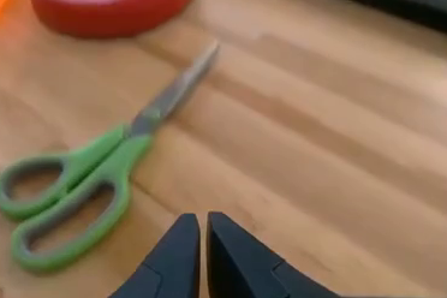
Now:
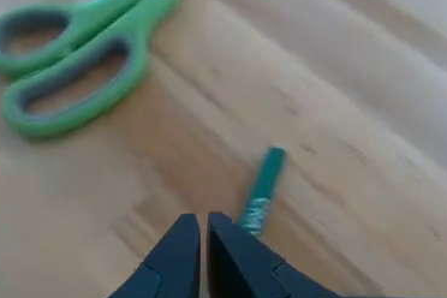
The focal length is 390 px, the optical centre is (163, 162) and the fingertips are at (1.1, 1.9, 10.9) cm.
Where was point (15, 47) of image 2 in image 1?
[19, 193]
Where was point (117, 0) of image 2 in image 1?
[102, 145]
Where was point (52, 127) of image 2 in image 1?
[53, 262]
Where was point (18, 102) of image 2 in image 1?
[24, 241]
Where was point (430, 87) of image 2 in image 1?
[371, 196]
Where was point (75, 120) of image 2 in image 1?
[72, 254]
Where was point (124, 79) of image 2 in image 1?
[111, 213]
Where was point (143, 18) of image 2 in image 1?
[124, 159]
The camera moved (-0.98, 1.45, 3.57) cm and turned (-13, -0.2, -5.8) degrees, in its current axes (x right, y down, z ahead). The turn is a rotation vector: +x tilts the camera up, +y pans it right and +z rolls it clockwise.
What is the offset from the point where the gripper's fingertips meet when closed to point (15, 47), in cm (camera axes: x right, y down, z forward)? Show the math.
Same point in image 1: (19, 193)
Lens distortion: small
With the camera's turn undone = (19, 193) rotated by (13, 0.2, 5.8) degrees = (21, 89)
Shift in y = 89 - 47 = 42 px
Pixels from centre = 89 - 162 = -73 px
Depth = (focal length · move down - pixels from centre · move ahead) / shift = (390 · 1.45 - (-73) · 3.57) / 42 = (565.5 - (-260.61)) / 42 = 826.11 / 42 = 19.7 cm
Right of the camera ≈ -7.6 cm
Down from the camera ≈ -5.9 cm
Offset = (right, down, depth) - fingertips = (-7.6, -5.9, 19.7) - (1.1, 1.9, 10.9) = (-8.7, -7.8, 8.8) cm
Between the fingers? no
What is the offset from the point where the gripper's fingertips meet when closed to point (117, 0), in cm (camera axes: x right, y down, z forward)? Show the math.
Same point in image 1: (102, 145)
Lens distortion: small
With the camera's turn undone = (102, 145) rotated by (13, 0.2, 5.8) degrees = (108, 48)
Shift in y = 48 - 0 = 48 px
Pixels from centre = 48 - 162 = -114 px
Depth = (focal length · move down - pixels from centre · move ahead) / shift = (390 · 1.45 - (-114) · 3.57) / 48 = (565.5 - (-406.98)) / 48 = 972.48 / 48 = 20.3 cm
Right of the camera = (x - centre x) · depth / focal length = (117 - 163) · 20.3 / 390 = -2.4 cm
Down from the camera = (y - centre y) · depth / focal length = (0 - 162) · 20.3 / 390 = -8.4 cm
Offset = (right, down, depth) - fingertips = (-2.4, -8.4, 20.3) - (1.1, 1.9, 10.9) = (-3.5, -10.3, 9.4) cm
Between the fingers? no
